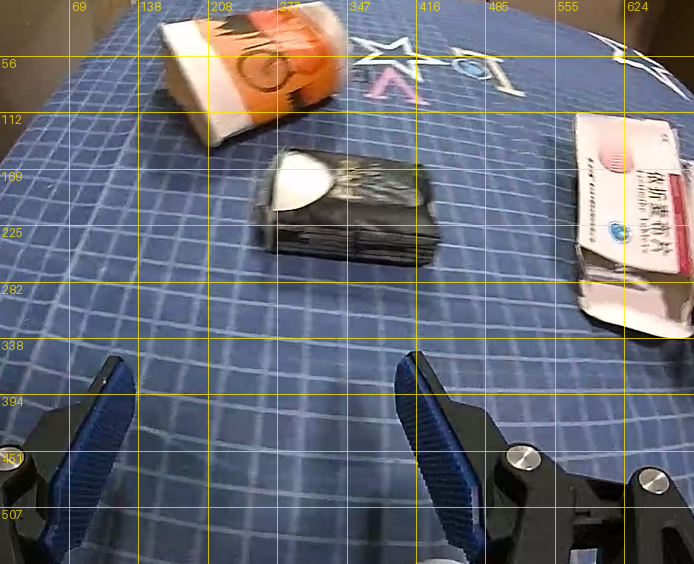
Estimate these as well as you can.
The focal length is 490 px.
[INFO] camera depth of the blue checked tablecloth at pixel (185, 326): 15.7 centimetres.
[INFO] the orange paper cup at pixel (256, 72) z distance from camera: 20.4 centimetres.
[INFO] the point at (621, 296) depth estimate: 18.8 centimetres.
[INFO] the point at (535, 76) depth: 33.5 centimetres.
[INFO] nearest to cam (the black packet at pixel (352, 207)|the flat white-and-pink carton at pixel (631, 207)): The black packet.
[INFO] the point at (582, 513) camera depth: 7.4 centimetres.
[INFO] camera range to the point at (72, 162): 19.7 centimetres.
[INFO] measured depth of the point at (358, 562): 12.0 centimetres.
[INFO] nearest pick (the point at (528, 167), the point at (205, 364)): The point at (205, 364).
